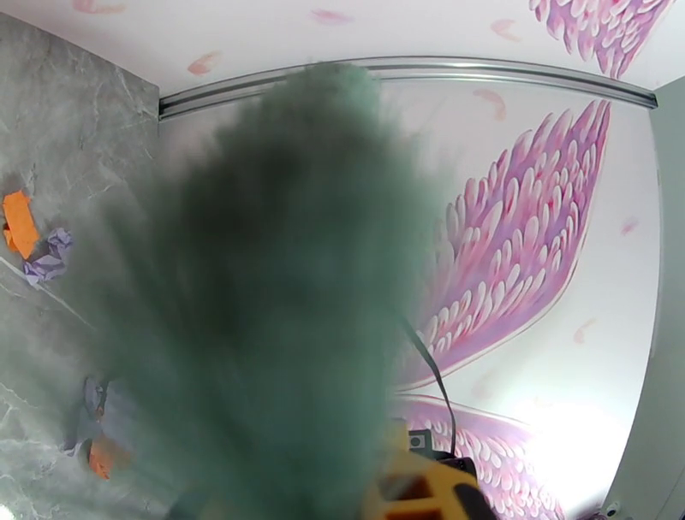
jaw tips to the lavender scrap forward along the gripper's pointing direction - 16.8 cm.
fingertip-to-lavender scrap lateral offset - 27.1 cm to the left.
